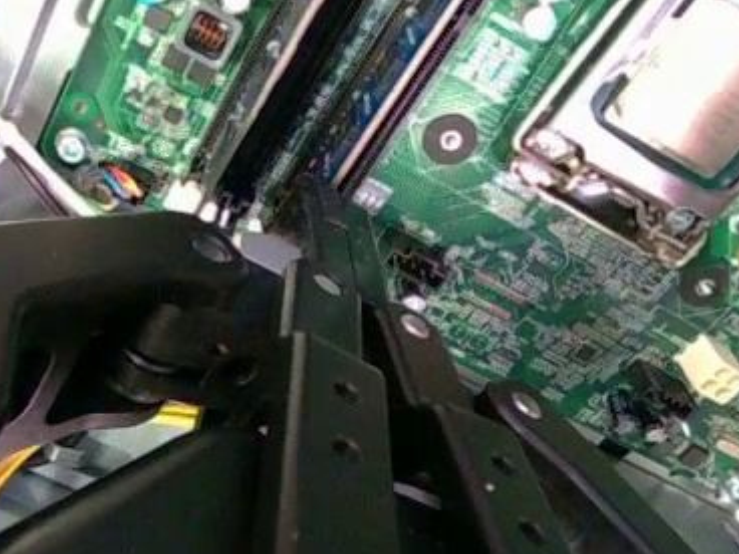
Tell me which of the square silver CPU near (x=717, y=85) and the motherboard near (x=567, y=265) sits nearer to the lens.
The square silver CPU is in front.

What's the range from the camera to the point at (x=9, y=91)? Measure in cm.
Estimated at 17.2 centimeters.

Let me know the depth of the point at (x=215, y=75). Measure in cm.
It's about 16.7 centimeters away.

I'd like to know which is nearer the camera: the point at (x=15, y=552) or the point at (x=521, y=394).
The point at (x=15, y=552) is closer.

